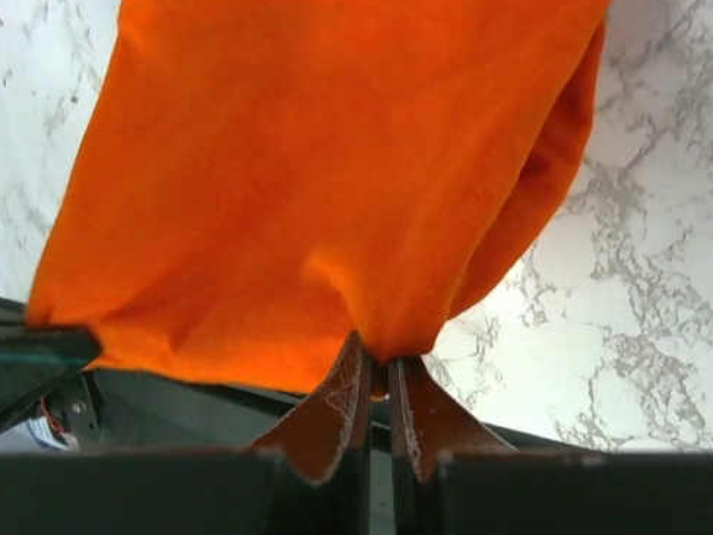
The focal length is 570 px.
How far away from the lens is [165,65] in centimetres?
22.1

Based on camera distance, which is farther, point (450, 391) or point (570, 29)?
point (450, 391)

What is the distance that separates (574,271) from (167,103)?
6.72 inches

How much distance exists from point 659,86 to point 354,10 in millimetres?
110

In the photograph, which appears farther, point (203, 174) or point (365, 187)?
point (203, 174)

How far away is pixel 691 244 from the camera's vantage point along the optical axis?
0.196 meters

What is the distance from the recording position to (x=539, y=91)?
156mm

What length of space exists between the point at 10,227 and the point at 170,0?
33.7 cm

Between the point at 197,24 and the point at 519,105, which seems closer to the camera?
the point at 519,105

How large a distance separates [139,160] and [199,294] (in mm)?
56

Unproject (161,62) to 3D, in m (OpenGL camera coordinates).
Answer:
(-0.074, 0.078, -0.221)

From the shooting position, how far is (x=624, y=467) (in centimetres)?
3.3

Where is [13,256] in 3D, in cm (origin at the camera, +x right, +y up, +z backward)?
(-28.6, 0.9, -49.0)

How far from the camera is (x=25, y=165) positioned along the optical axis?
0.430 m

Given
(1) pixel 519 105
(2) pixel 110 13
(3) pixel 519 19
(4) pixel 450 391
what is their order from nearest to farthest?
(1) pixel 519 105 < (3) pixel 519 19 < (4) pixel 450 391 < (2) pixel 110 13

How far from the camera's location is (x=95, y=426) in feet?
1.597

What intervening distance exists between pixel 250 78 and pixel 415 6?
0.067 m

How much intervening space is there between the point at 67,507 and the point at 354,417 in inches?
2.33

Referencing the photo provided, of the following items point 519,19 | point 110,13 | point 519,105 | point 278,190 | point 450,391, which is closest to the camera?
point 519,105

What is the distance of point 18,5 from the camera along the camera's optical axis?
37.0cm

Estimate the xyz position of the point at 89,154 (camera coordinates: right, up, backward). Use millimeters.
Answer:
(-98, 42, -215)

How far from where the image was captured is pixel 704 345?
8.06 inches

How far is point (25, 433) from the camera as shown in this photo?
59.5 cm
